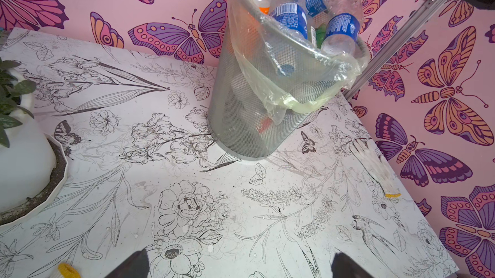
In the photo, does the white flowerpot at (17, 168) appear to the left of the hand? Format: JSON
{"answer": true}

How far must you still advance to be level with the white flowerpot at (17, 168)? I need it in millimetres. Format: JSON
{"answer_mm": 147}

